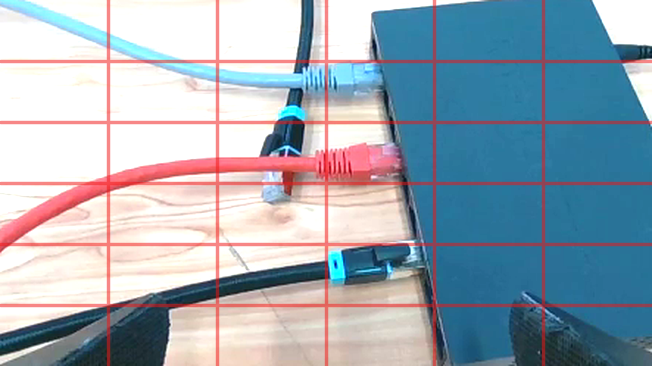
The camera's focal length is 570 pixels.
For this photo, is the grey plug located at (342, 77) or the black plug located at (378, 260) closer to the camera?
The black plug
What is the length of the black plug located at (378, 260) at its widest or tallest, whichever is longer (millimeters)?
34 millimetres
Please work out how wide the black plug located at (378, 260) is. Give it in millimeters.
13 millimetres
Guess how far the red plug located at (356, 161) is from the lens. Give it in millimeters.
225 millimetres
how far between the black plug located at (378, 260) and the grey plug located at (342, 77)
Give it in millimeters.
88 millimetres
